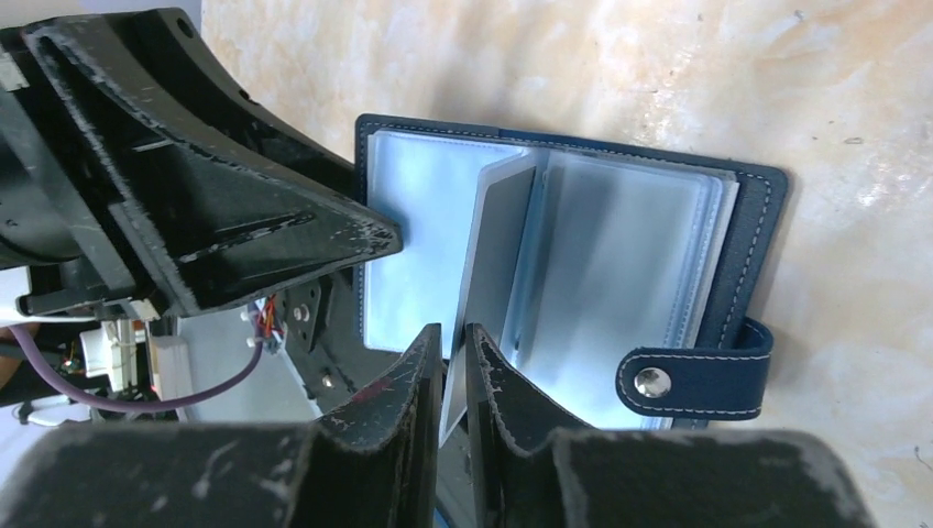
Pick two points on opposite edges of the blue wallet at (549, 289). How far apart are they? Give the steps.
Actual size ≈ 14.3 cm
Endpoints: (357, 271), (745, 309)
Size in pixels = √((745 - 357)² + (309 - 271)²) = 390 px
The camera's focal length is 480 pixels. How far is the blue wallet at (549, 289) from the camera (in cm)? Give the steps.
Distance = focal length × actual size / size in pixels = 480 × 14.3 / 390 = 17.6 cm
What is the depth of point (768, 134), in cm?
13.0
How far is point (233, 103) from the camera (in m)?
0.186
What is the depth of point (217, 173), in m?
0.160
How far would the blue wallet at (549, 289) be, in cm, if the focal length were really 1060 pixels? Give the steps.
Distance = focal length × actual size / size in pixels = 1060 × 14.3 / 390 = 38.9 cm
